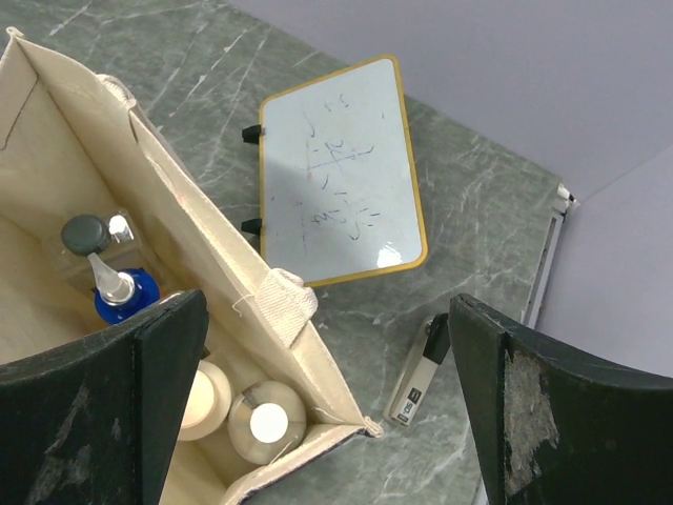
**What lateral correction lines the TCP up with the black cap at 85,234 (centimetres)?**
Probably 21.7 centimetres to the left.

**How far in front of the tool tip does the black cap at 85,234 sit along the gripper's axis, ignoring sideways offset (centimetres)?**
14.8 centimetres along the approach axis.

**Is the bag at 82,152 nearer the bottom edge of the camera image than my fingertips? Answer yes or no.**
No.

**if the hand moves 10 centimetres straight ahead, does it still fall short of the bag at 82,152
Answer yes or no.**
yes

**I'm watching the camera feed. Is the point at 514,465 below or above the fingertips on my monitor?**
In the photo, the point at 514,465 is below the fingertips.

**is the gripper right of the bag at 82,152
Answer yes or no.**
yes

